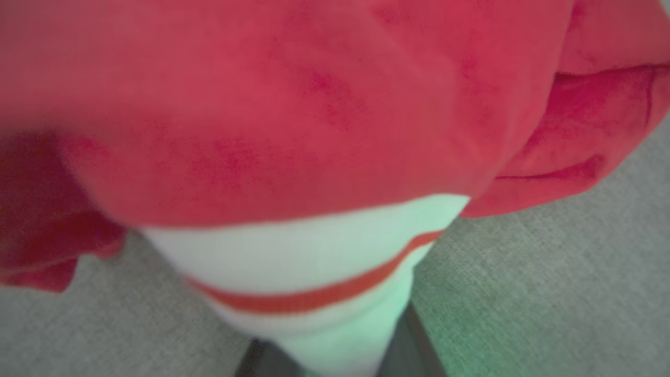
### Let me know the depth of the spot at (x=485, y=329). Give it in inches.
3.3 inches

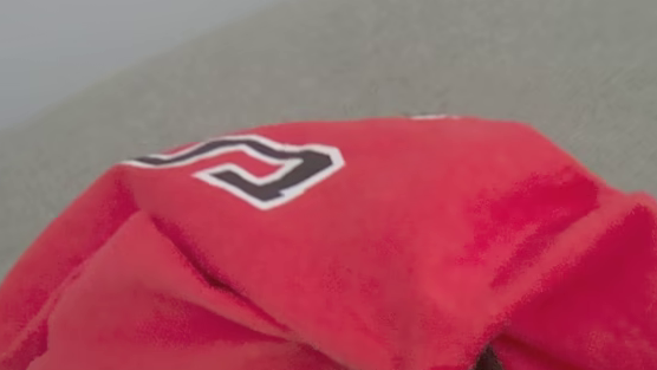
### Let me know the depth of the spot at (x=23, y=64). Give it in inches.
17.1 inches

